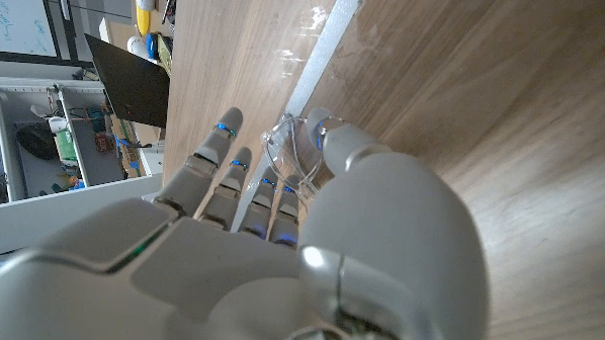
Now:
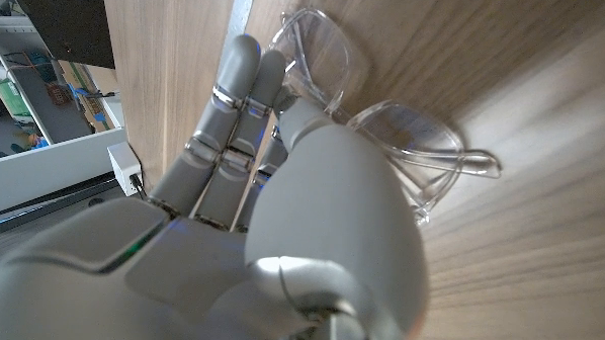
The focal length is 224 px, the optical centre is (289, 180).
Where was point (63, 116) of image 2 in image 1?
[102, 162]
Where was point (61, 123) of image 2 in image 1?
[99, 168]
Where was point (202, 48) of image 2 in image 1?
[257, 119]
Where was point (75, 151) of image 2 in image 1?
[106, 194]
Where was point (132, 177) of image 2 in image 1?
hidden
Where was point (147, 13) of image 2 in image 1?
[208, 88]
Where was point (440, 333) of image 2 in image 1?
out of view
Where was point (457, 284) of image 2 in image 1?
out of view
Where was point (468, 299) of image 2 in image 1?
out of view
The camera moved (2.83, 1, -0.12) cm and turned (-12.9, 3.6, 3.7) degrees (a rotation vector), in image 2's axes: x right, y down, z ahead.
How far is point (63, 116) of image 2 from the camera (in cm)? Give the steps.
Match in image 1: (102, 162)
Lens distortion: small
Without the rotation = (102, 162) rotated by (12.9, -3.6, -3.7) degrees = (66, 121)
Disparity in y = 121 - 116 = 5 px, too small to triangulate
Depth by eye ≈ 160.7 cm
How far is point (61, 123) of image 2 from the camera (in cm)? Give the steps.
Match in image 1: (99, 168)
Lens distortion: small
Without the rotation = (99, 168) rotated by (12.9, -3.6, -3.7) degrees = (64, 128)
Disparity in y = 128 - 123 = 5 px, too small to triangulate
Depth by eye ≈ 159.3 cm
